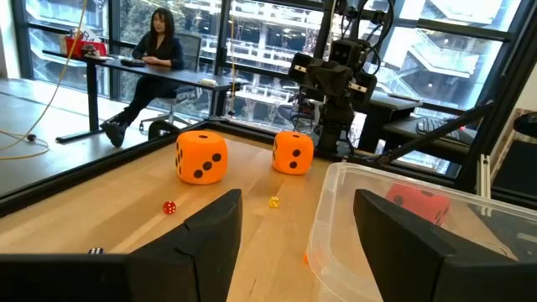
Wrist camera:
Query: distance left right from fingers to the red die at pixel (425, 204)? Answer in a sentence.
Result: The left-right offset of the red die at pixel (425, 204) with respect to the end effector is 154 mm to the right.
Query: would 600 mm of forward travel leave the gripper short of the tiny yellow die at pixel (274, 201)
(yes/no)
Result: no
Query: To point the jaws dead-on at the tiny yellow die at pixel (274, 201), how much should they move horizontally and vertically in the end effector's frame? Answer in a sentence.
Result: To point right at the tiny yellow die at pixel (274, 201), I need to shift 5 mm to the left and 157 mm down.
Query: Tell me whether the jaws would still fall short of the red die at pixel (425, 204) once pushed 69 mm along their axis. (yes/no)
Result: yes
